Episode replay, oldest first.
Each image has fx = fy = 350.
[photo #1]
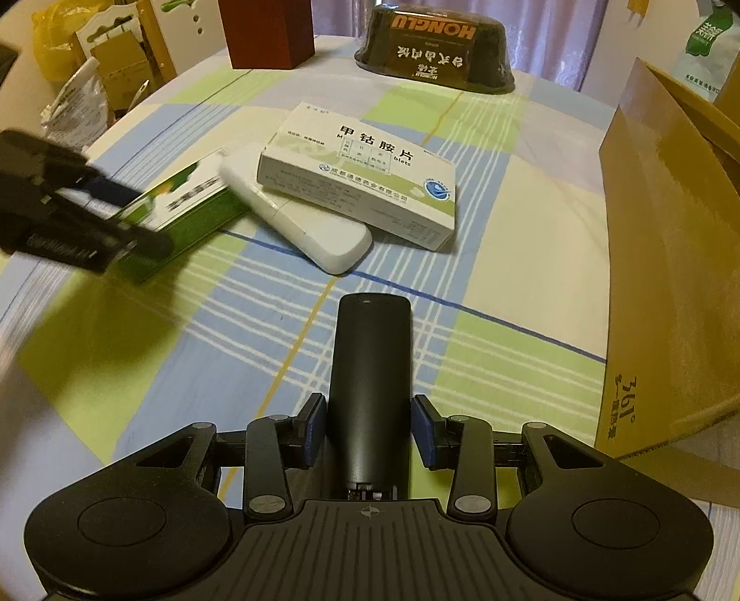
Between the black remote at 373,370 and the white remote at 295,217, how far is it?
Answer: 10.8 centimetres
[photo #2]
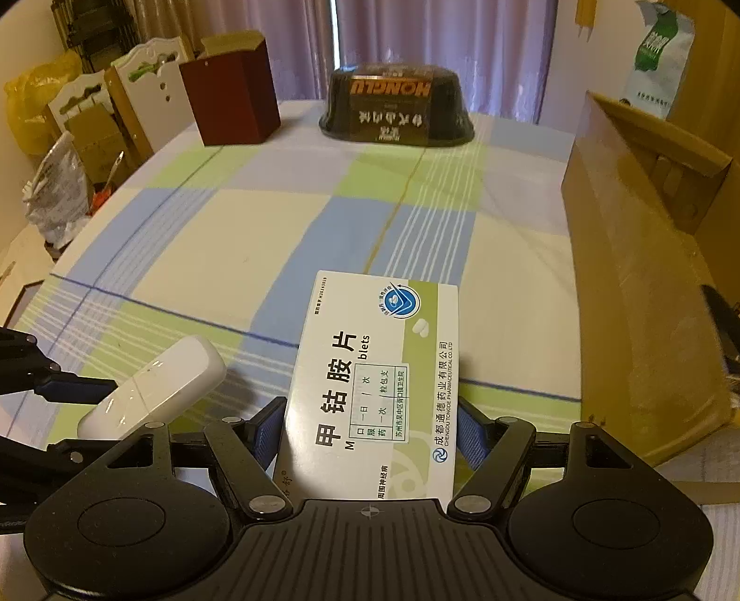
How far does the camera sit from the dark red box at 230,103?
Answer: 38.6 centimetres
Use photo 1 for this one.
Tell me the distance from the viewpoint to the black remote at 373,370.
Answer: 14.1 centimetres
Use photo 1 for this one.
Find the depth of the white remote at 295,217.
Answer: 20.1 centimetres
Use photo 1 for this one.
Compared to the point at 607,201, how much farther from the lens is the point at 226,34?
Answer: 9.9 centimetres
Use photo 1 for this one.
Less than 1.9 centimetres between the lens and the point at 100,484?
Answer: Nope
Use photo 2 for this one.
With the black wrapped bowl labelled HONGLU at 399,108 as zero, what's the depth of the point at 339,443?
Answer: -26.5 centimetres
